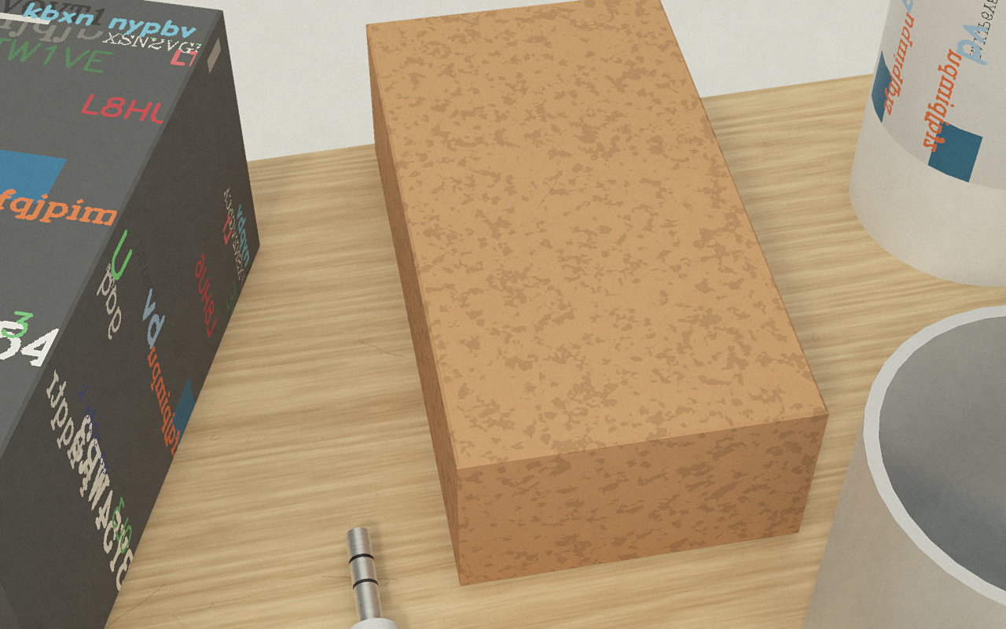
- camera-to-box @ (584,292) distance: 0.40 m.
- camera-to-point at (584,601) distance: 0.40 m.
- camera-to-point at (725,359) distance: 0.39 m.
- camera-to-point at (809,583) distance: 0.41 m.
- camera-to-point at (113,292) distance: 0.37 m.
- camera-to-point at (566,45) distance: 0.47 m.
